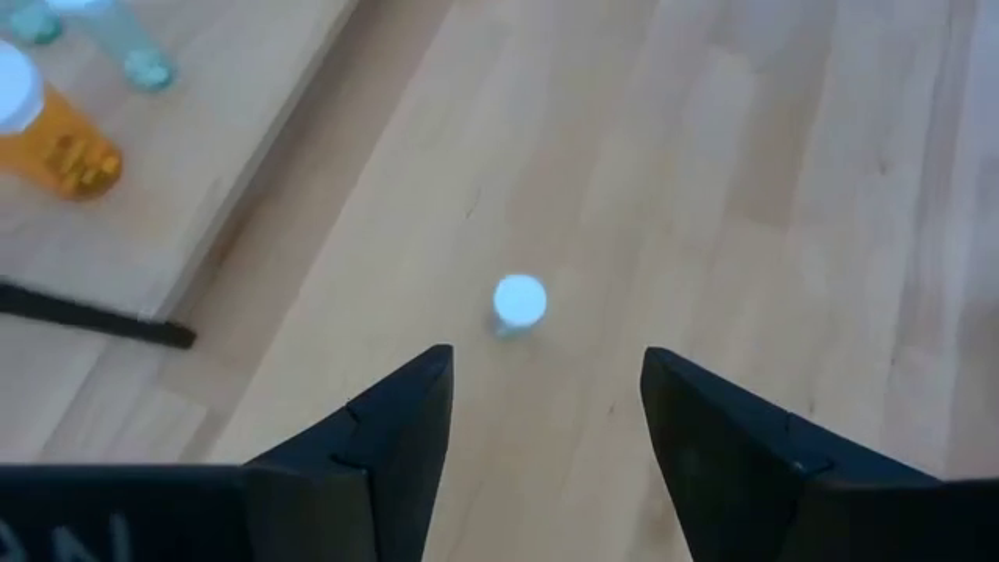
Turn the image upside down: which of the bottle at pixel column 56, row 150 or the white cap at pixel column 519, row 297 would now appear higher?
the white cap
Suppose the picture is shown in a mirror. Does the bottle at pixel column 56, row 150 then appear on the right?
yes
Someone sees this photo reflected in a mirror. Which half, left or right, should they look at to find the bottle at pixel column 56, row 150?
right
